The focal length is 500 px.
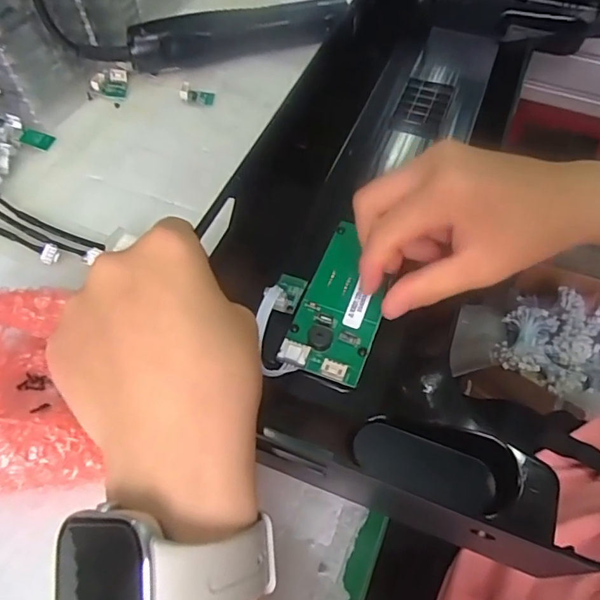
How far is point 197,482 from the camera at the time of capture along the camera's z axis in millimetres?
153

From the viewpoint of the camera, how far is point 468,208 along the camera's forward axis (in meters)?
0.240

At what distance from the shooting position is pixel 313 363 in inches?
10.85

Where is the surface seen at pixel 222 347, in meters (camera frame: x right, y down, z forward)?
(-0.027, 0.017, 0.179)

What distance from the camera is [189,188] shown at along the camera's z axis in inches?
14.37

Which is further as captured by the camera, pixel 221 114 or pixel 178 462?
pixel 221 114

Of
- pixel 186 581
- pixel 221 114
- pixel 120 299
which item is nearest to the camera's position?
pixel 186 581

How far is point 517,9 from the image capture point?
0.470m

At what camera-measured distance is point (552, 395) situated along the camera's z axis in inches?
34.00

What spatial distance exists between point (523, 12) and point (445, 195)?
1.134 ft

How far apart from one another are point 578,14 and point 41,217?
1.583ft

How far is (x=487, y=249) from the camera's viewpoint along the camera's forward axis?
9.79 inches

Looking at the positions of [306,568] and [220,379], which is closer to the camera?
[220,379]

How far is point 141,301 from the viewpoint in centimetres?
17.8

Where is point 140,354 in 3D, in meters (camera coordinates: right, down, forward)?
(-0.054, 0.019, 0.169)

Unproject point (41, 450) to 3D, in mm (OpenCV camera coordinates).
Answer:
(-113, 66, 220)

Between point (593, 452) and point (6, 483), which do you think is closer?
point (6, 483)

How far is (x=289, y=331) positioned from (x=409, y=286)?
0.234 feet

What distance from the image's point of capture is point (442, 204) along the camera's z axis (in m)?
0.242

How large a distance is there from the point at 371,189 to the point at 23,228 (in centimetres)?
22.7

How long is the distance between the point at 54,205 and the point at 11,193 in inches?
1.34

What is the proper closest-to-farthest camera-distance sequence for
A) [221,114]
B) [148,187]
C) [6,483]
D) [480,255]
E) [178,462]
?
[178,462]
[6,483]
[480,255]
[148,187]
[221,114]

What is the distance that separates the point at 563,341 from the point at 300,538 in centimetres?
82.6
